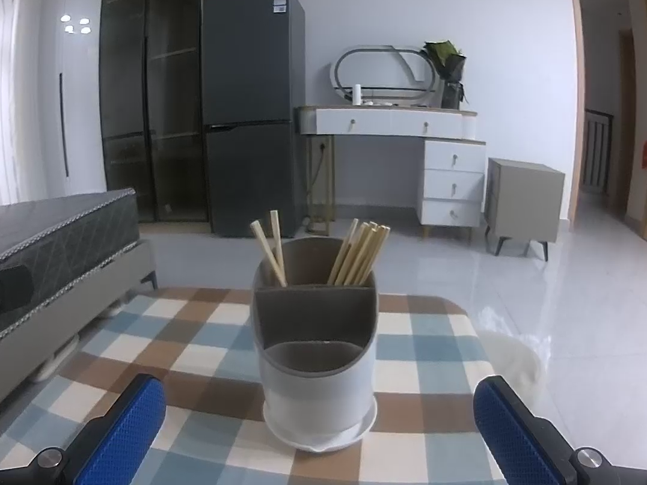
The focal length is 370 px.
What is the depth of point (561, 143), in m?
2.009
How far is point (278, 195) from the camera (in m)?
1.951
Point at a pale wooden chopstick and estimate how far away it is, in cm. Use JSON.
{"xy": [273, 261], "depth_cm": 33.9}
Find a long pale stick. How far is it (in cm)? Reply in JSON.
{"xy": [343, 250], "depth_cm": 34.6}
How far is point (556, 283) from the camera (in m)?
1.463
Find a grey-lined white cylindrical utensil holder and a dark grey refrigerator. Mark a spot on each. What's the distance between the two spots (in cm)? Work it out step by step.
Grey-lined white cylindrical utensil holder: at (313, 331), depth ~ 34.0 cm
Dark grey refrigerator: at (253, 33), depth ~ 160.1 cm
Offset across the image ~ 132.0 cm
Depth offset = 160.1 - 34.0 = 126.1 cm
Straight-line distance = sqrt(offset across the image**2 + depth offset**2) = sqrt(132.0**2 + 126.1**2) = 182.6 cm
